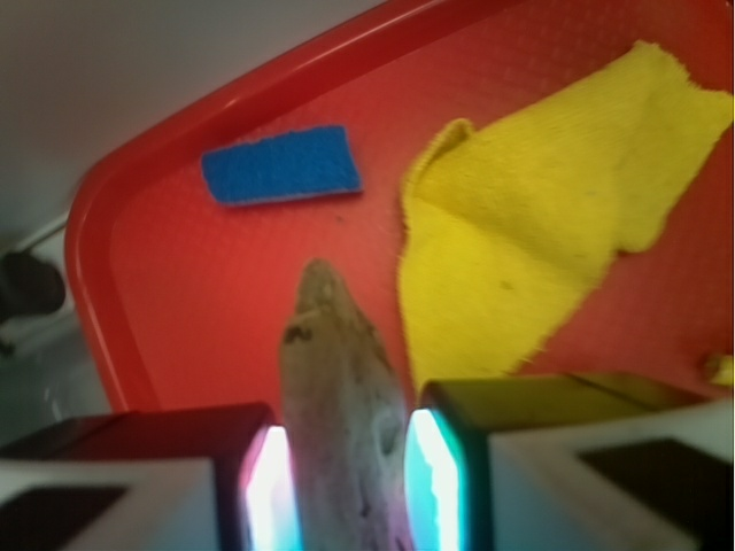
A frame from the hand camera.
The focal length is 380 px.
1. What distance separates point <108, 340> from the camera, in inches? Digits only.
7.3
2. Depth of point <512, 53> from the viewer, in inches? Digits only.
6.0
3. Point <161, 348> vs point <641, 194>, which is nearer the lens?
point <641, 194>
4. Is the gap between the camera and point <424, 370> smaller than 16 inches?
Yes
